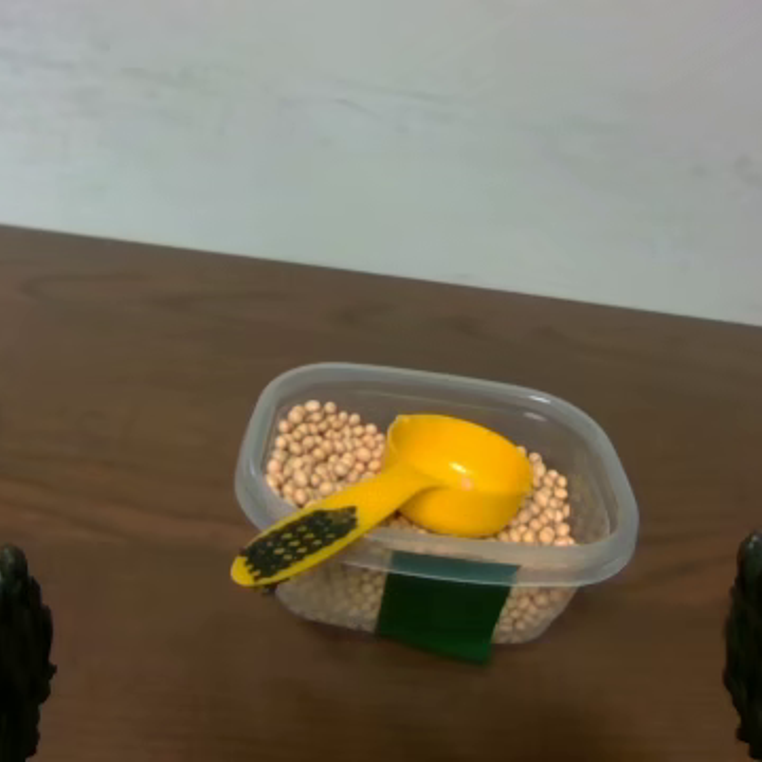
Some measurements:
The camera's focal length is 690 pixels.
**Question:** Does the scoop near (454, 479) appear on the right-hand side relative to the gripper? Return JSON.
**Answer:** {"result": true}

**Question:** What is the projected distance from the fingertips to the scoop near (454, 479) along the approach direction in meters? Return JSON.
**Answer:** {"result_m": 0.167}

